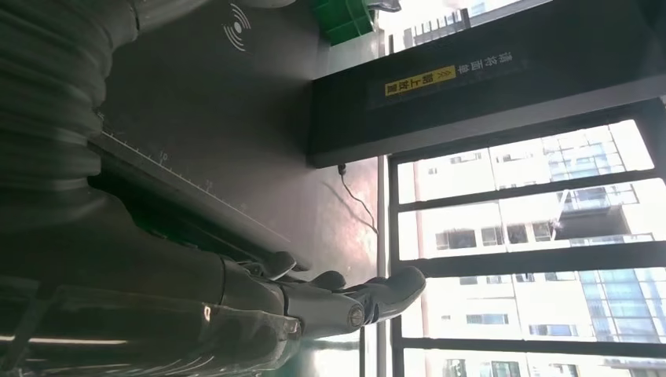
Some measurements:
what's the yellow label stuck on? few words the dark post
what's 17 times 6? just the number 102
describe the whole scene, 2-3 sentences A dark robot hand reaches in from the left over a dark work surface with a ruler scale and a white wireless-style symbol. A dark post with Chinese text and a yellow label extends in from the right, and part of a green crate shows at the top. Bright windows on the right look out onto pale buildings.
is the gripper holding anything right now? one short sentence No, I don't see anything held in the robot's fingers.
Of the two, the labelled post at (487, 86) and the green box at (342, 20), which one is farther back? The green box is further.
